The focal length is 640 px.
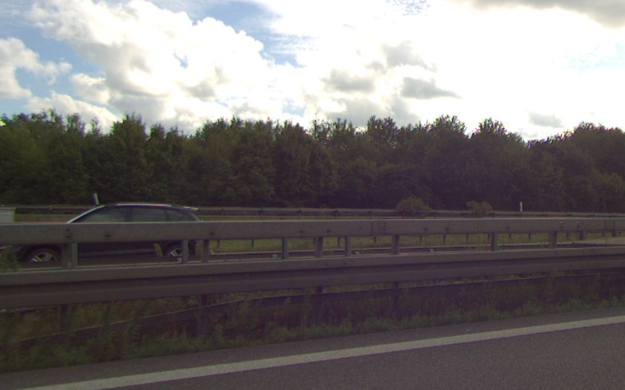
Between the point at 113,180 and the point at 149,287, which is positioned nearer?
the point at 149,287

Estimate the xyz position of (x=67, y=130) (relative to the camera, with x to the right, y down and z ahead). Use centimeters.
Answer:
(-1842, -481, 5282)

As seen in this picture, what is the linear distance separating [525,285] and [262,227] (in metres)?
3.92

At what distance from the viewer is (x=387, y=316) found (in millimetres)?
7430

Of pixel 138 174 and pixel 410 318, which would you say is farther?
pixel 138 174

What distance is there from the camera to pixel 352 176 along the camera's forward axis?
58.8m

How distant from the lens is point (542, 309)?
27.0ft

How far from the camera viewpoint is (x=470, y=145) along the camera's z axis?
60450mm

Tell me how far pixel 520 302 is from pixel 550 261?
868 mm

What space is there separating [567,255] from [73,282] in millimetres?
6307

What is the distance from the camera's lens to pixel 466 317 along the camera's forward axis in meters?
7.65

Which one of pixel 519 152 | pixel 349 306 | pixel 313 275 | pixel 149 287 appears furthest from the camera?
pixel 519 152

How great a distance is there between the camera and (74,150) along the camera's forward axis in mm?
50353

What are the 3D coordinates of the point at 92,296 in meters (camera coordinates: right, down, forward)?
(-2.01, 0.92, 6.43)

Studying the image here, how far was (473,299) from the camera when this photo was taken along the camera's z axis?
8.31 metres

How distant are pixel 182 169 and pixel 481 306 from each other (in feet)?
169

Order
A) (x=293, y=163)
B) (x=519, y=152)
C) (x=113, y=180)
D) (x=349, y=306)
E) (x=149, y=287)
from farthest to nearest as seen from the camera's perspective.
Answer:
1. (x=519, y=152)
2. (x=293, y=163)
3. (x=113, y=180)
4. (x=349, y=306)
5. (x=149, y=287)

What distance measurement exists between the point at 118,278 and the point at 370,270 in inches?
106

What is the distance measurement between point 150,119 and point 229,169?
25.1ft

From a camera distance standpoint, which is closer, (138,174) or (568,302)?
(568,302)

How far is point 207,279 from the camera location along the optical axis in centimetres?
686

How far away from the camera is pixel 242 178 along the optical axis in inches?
2057

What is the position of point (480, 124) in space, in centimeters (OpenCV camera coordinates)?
(1668, -672, 6175)
